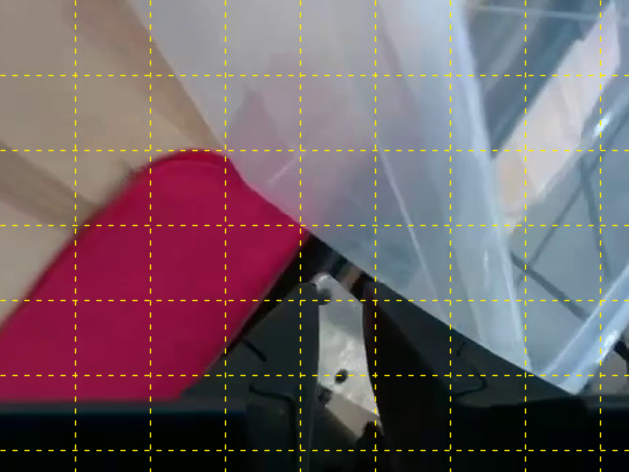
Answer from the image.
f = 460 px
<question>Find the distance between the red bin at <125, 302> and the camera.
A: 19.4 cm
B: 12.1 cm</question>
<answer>A: 19.4 cm</answer>
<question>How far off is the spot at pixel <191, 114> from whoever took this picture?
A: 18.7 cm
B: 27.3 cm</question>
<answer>A: 18.7 cm</answer>
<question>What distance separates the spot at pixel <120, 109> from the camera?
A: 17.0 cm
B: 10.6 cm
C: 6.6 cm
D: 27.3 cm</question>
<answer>A: 17.0 cm</answer>
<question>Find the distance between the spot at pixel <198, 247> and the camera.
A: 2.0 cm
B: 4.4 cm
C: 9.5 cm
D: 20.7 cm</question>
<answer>D: 20.7 cm</answer>
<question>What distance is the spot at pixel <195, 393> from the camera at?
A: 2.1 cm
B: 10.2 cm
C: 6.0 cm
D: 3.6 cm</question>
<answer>C: 6.0 cm</answer>
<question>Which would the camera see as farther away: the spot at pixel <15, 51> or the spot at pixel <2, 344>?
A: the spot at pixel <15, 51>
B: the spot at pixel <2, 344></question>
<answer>B: the spot at pixel <2, 344></answer>
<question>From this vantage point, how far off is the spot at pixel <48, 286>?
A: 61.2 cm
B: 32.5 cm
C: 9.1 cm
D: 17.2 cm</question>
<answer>D: 17.2 cm</answer>
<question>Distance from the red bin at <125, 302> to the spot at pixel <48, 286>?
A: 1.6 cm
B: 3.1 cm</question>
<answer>B: 3.1 cm</answer>
